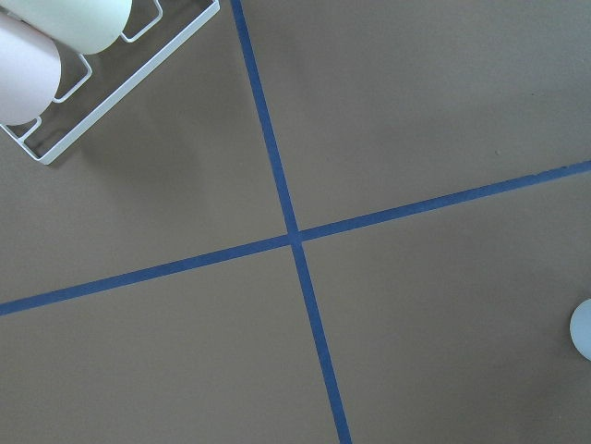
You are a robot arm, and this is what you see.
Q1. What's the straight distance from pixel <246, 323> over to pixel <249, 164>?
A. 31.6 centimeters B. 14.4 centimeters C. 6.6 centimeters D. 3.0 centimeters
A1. B.

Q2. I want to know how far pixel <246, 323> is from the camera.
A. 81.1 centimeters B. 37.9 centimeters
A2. B.

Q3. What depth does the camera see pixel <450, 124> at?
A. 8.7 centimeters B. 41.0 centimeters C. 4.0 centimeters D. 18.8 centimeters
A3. B.

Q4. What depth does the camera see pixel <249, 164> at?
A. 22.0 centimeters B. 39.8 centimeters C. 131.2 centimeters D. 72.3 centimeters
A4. B.

